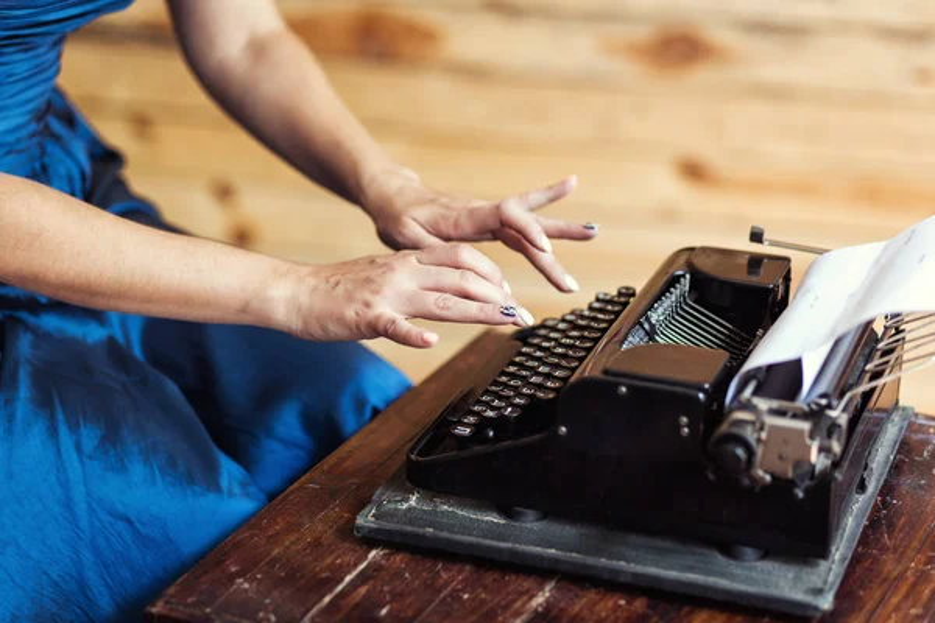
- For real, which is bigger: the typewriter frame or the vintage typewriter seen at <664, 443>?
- The vintage typewriter.
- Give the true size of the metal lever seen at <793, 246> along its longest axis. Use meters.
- 0.06m.
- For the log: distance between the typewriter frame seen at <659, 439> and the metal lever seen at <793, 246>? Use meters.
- 0.29m.
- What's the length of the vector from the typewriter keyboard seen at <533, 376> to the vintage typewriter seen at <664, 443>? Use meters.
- 0.17m.
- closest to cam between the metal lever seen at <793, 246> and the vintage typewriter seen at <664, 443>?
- The vintage typewriter.
